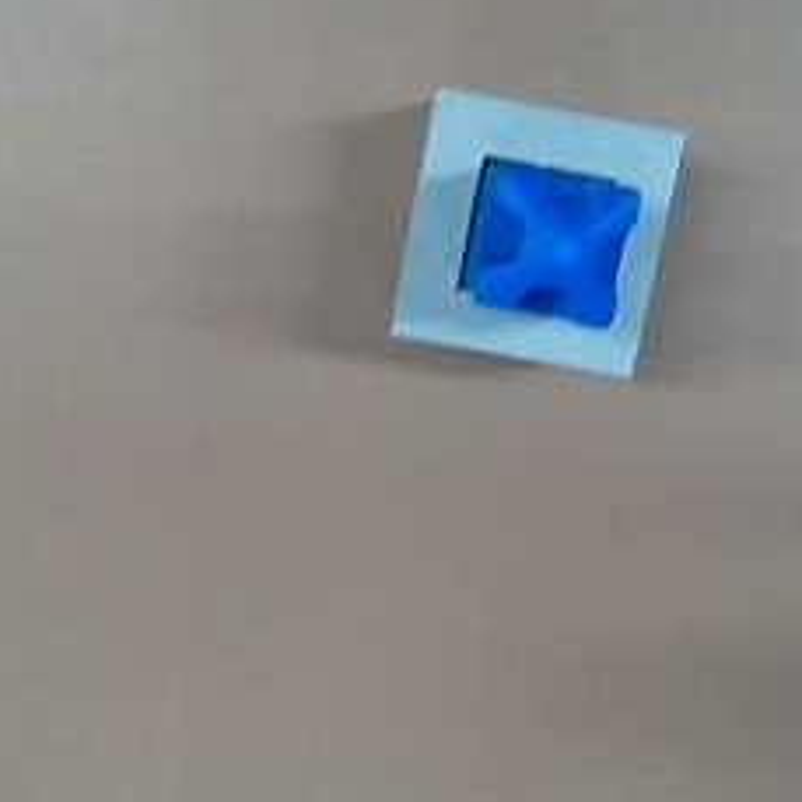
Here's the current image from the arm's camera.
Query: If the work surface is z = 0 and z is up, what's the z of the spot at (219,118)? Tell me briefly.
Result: Its height is 0.0 cm.
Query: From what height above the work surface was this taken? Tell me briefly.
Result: The camera is at 57.1 cm.
